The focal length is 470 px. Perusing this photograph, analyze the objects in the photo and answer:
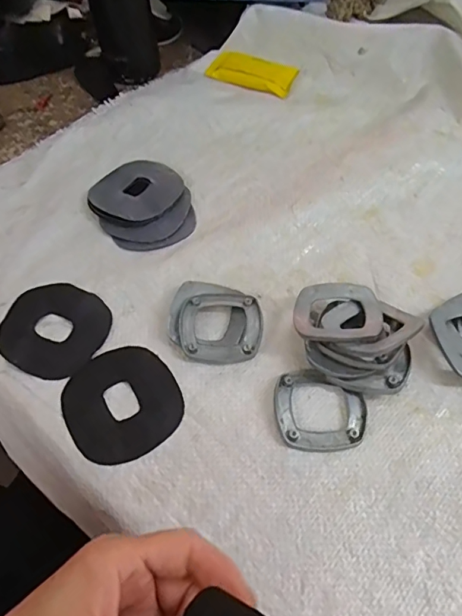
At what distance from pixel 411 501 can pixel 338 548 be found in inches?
2.16

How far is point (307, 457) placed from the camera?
30.9 cm

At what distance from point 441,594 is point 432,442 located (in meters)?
0.088

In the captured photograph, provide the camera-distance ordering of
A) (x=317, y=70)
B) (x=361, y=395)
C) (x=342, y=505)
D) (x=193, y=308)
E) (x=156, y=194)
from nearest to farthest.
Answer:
(x=342, y=505) < (x=361, y=395) < (x=193, y=308) < (x=156, y=194) < (x=317, y=70)

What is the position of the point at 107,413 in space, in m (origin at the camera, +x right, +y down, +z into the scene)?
(-0.085, 0.073, 0.326)

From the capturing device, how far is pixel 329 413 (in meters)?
0.325

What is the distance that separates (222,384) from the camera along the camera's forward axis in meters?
0.341

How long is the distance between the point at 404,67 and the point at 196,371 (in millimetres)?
421

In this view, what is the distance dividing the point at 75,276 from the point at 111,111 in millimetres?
227

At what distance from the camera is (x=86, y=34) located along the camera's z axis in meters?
0.601

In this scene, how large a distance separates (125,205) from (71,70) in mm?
275

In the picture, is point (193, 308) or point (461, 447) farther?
point (193, 308)

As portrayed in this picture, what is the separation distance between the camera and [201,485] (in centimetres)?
30.0

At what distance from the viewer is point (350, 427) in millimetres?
315

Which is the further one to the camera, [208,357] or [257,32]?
[257,32]

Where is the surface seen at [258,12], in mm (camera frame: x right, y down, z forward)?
(33, -354, 567)

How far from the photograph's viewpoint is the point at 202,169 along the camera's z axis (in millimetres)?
472

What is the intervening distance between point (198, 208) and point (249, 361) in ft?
0.544

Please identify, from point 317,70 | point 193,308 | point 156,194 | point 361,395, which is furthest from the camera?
point 317,70

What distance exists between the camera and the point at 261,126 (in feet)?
1.665

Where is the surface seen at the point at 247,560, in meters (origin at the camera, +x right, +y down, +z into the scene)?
(0.010, 0.148, 0.277)

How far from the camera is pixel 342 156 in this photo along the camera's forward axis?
0.466 meters
